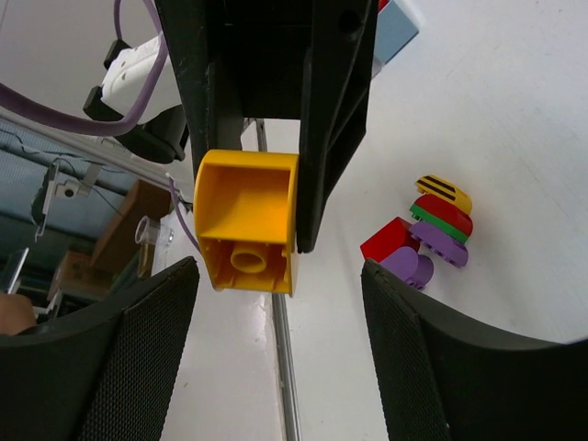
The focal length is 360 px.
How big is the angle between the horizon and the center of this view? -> ~34°
